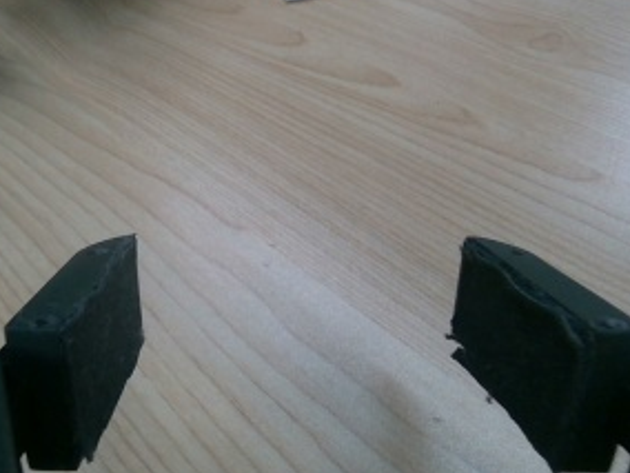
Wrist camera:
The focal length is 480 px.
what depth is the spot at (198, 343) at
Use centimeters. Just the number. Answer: 15.0
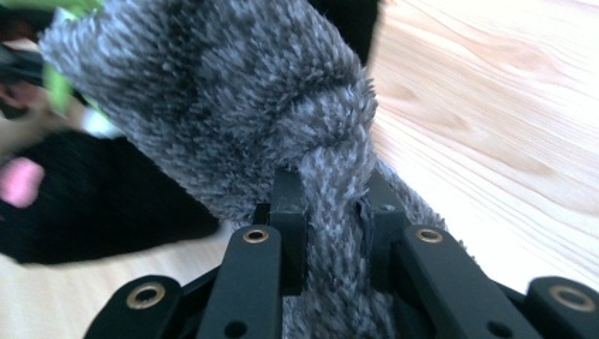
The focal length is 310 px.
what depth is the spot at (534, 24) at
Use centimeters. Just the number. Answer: 19.8
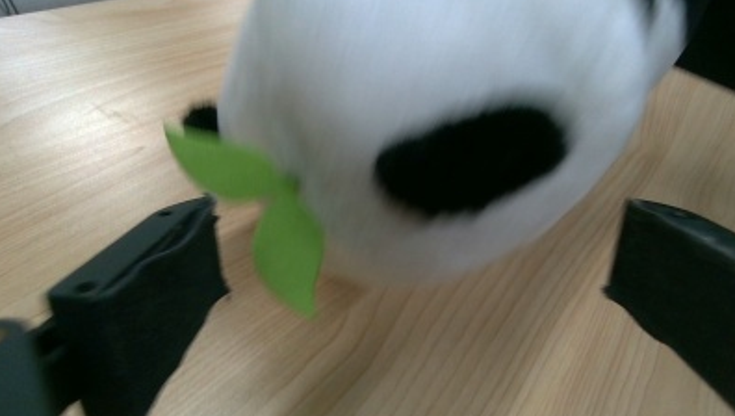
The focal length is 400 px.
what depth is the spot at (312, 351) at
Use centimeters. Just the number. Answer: 16.6
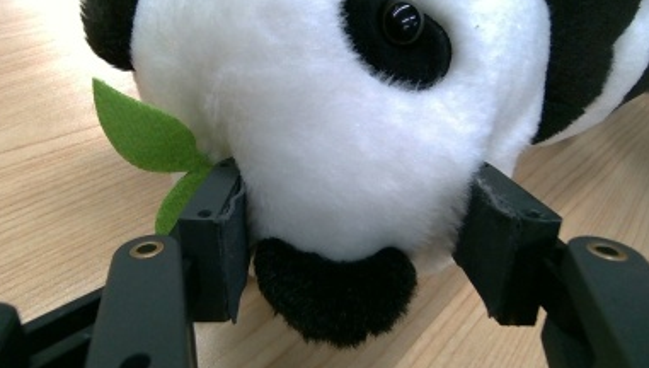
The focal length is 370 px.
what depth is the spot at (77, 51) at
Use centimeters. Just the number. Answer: 18.0
